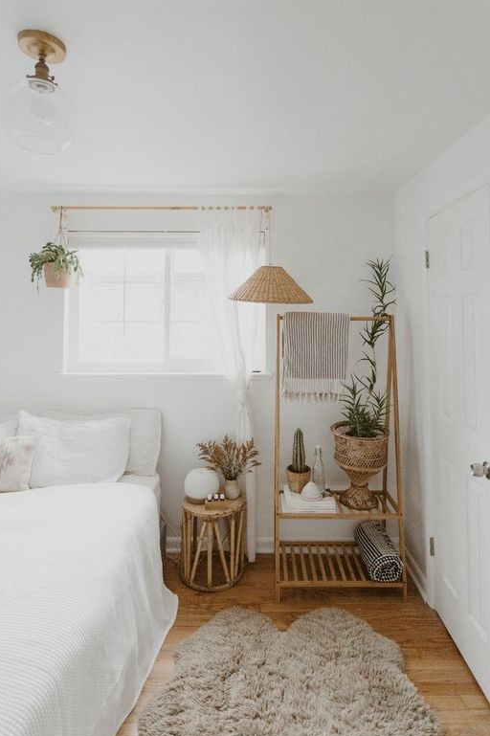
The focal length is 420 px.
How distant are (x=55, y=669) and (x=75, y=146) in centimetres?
215

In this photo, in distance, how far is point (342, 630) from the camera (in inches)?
78.9

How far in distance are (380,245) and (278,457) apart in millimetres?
1511

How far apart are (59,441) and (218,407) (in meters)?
0.99

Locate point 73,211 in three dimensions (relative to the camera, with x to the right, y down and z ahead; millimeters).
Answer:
(-1127, -1025, 2771)

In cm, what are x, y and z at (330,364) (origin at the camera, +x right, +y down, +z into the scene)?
(47, -2, 234)

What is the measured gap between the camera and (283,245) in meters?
2.76

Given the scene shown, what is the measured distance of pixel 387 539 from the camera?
97.6 inches

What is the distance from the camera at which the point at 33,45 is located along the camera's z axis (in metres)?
1.33

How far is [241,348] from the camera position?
8.72 ft

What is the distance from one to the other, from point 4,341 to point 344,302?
88.3 inches

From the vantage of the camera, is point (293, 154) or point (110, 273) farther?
point (110, 273)

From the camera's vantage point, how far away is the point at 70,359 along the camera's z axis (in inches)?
112

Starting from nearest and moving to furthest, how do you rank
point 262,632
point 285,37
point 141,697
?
1. point 285,37
2. point 141,697
3. point 262,632

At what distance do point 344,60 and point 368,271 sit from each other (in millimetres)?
1443

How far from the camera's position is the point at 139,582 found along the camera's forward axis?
180cm

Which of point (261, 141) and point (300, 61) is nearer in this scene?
point (300, 61)

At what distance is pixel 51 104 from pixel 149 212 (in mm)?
1558

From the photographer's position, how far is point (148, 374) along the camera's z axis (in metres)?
2.76

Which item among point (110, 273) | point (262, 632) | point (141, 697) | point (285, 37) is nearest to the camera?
point (285, 37)

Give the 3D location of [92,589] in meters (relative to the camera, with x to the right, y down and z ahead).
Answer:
(-0.52, 0.76, 1.40)

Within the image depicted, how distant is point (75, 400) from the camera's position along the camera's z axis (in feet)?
9.04

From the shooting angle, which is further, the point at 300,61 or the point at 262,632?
the point at 262,632
